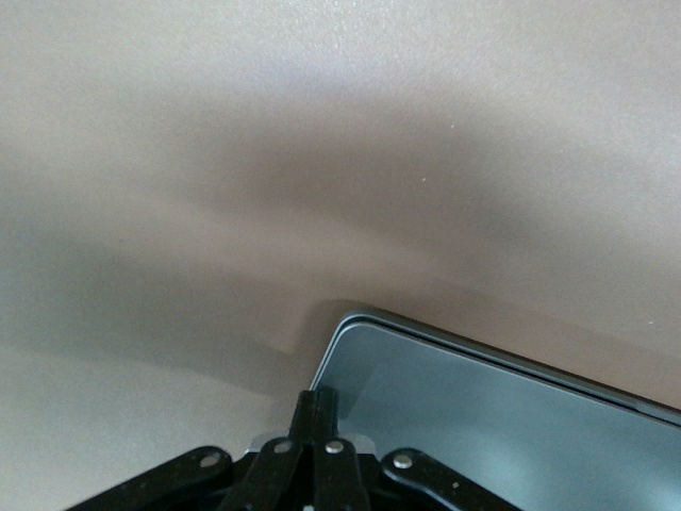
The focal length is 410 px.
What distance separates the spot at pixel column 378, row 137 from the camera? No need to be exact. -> It's roughly 13 cm from the lens.
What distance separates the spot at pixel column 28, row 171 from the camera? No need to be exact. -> It's roughly 14 cm from the lens.
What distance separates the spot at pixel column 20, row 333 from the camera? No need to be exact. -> It's roughly 16 cm from the lens.
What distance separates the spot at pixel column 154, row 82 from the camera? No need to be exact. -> It's roughly 12 cm from the lens.
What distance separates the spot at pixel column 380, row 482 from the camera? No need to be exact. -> It's roughly 11 cm from the lens.
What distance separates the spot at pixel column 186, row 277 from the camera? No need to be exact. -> It's roughly 15 cm from the lens.
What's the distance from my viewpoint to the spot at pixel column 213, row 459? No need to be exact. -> The depth is 11 cm.
